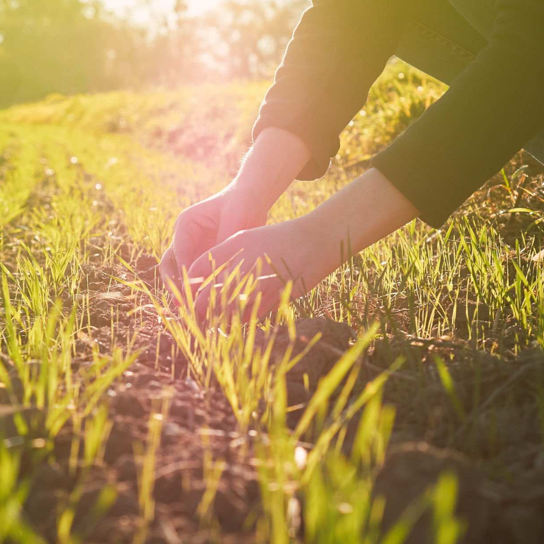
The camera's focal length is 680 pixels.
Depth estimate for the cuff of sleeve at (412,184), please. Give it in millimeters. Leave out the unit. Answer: 697
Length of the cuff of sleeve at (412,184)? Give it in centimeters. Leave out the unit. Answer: 9.7
